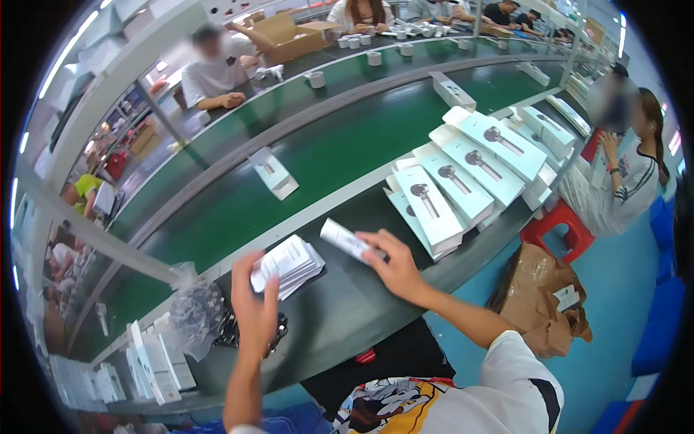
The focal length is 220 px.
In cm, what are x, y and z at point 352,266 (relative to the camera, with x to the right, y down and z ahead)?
(0.2, 8.5, 45.6)

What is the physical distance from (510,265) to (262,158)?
1220 mm

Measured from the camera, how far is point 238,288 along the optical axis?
0.825ft

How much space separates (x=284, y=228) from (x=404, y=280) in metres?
0.311

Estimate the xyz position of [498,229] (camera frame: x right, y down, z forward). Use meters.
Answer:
(0.353, 0.010, 0.450)

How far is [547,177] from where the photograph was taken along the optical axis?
0.362 meters

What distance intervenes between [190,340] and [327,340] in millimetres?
312

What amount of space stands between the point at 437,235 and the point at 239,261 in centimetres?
29.2

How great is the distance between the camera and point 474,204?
1.131 feet

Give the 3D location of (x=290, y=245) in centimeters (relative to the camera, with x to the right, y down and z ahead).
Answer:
(-11.4, 3.7, 40.3)

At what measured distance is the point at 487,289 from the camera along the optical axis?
102.6cm

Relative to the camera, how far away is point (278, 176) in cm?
50.9

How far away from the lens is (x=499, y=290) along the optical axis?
2.992 ft

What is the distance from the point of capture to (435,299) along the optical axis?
32.1 cm

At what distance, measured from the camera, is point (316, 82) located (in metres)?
0.760

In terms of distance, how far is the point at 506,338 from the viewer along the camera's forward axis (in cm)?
27.9
